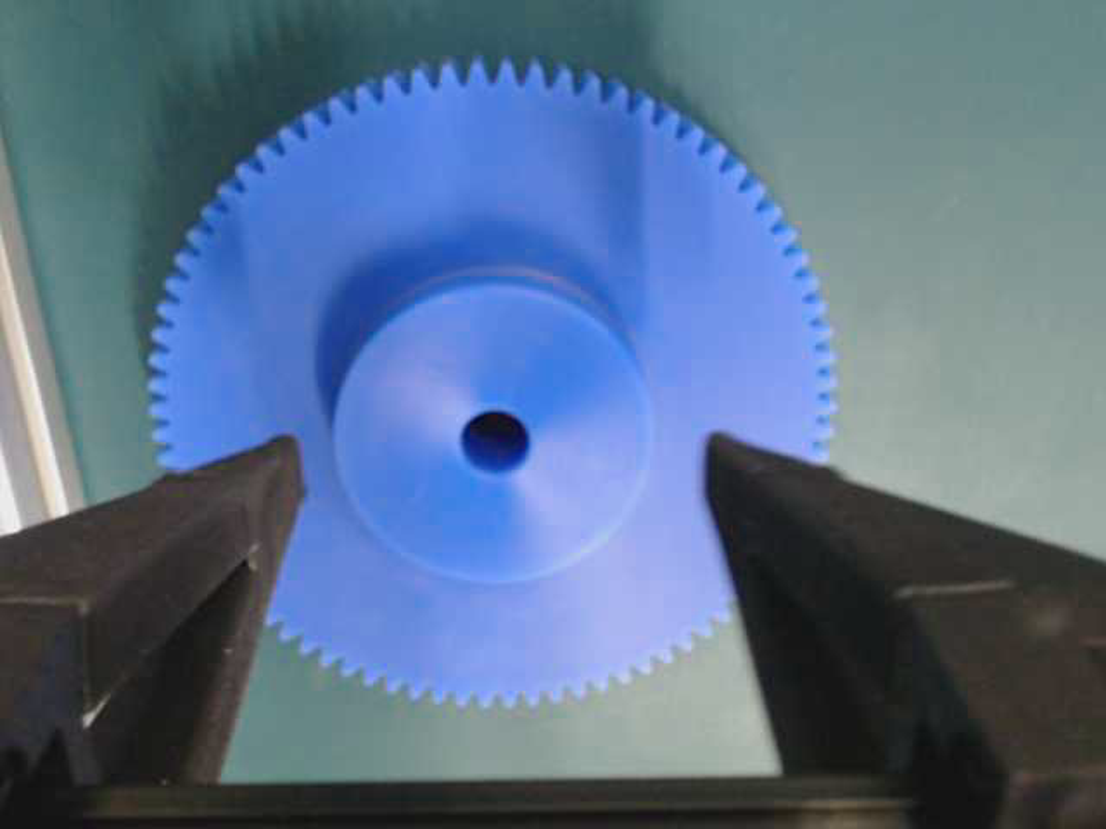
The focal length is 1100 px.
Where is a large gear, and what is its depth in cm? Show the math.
Pixel: (491, 432)
Edges: (315, 110), (685, 647)
Size in the image = sqrt((685 - 315)^2 + (647 - 110)^2) = 652 px
True size: about 12.5 cm
Distance = focal length * true size / size in the image = 1100 * 12.5 / 652 = 21.1 cm
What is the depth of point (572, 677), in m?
0.224
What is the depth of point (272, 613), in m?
0.218
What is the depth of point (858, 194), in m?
0.203
